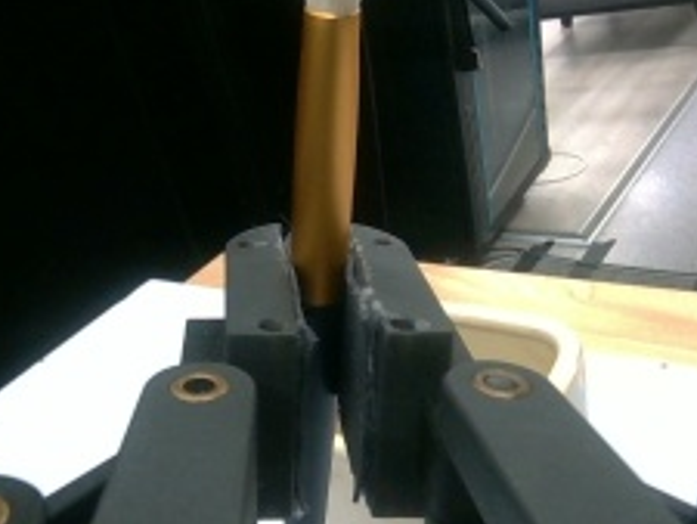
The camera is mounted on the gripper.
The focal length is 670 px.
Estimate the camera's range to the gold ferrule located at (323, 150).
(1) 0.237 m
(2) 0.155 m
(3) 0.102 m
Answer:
(3)
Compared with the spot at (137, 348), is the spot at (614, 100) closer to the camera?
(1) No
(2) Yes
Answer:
(1)
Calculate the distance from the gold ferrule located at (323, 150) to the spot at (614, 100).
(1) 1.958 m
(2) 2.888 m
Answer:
(2)
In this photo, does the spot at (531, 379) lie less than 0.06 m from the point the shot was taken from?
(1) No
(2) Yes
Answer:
(1)
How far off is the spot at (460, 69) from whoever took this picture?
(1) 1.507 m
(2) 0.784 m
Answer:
(1)
